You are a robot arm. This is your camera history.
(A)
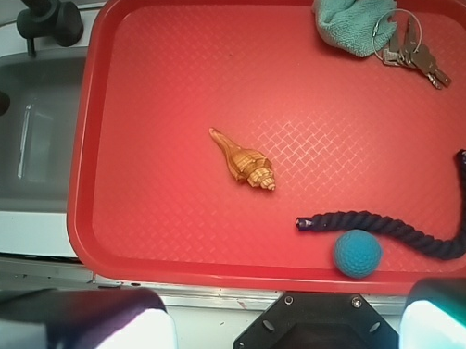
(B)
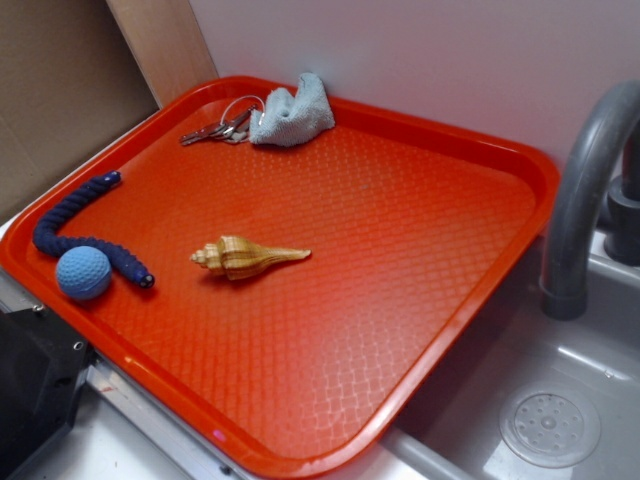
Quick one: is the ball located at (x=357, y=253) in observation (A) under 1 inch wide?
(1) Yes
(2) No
(2) No
